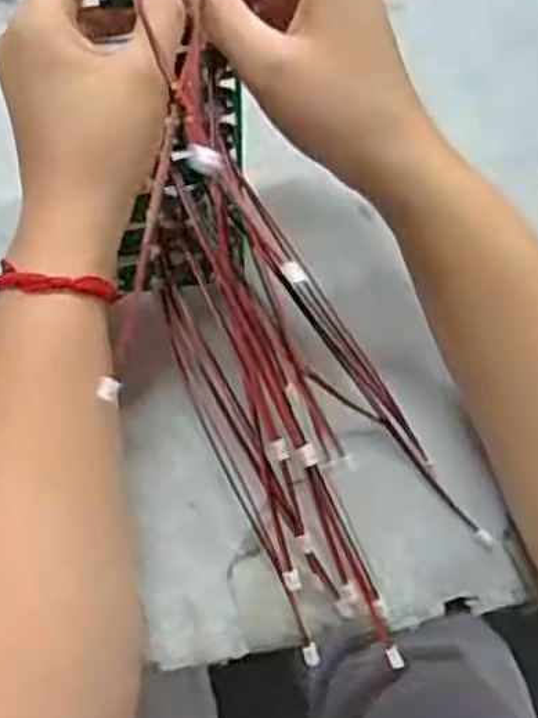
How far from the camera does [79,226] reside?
0.341 metres

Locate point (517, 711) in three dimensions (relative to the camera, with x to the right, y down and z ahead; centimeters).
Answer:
(18.3, 26.3, 75.6)

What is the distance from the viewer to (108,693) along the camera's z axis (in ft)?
1.111

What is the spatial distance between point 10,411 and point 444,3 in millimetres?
398

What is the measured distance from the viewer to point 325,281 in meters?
0.459

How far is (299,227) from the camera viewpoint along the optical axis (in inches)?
17.95

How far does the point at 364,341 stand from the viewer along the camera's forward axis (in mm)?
459

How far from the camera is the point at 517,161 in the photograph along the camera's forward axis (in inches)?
20.17

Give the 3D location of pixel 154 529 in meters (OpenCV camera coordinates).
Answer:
(-0.050, 0.071, 0.391)

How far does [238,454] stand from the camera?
0.387 metres

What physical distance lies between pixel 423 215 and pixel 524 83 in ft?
0.739

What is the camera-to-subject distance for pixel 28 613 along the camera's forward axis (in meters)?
0.305

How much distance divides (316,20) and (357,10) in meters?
0.017

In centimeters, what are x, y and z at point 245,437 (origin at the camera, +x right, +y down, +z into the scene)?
(-1.1, 3.2, 38.7)

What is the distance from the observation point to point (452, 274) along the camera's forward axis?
371 mm

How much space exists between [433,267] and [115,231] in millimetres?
130

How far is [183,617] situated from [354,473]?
0.307 ft

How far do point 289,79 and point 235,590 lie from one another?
0.687 ft
